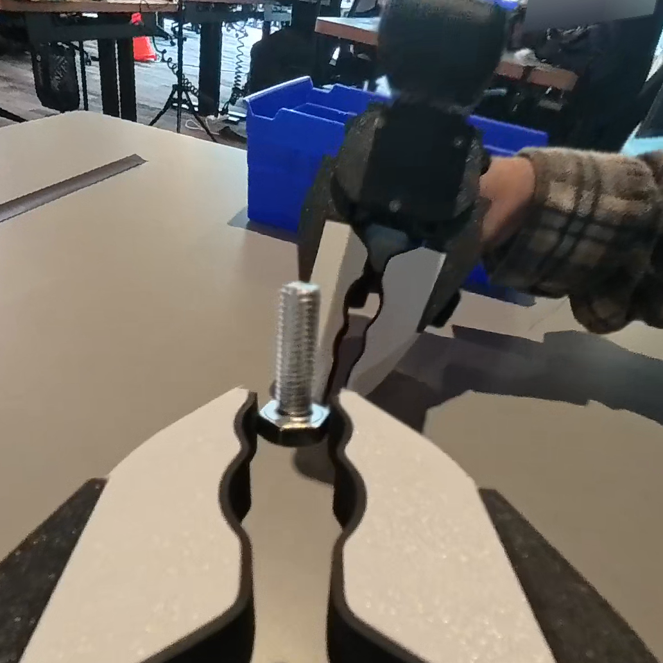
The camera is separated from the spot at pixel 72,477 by 224 millimetres.
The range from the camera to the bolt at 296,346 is 118 millimetres.
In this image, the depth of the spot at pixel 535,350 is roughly 424 millimetres.
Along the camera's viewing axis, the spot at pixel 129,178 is 589 millimetres out.
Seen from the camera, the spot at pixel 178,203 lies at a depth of 551 millimetres.
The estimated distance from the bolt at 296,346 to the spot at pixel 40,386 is 220 millimetres.
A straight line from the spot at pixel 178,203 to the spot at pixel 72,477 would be 380 millimetres long.
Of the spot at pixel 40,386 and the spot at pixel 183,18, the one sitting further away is the spot at pixel 183,18.
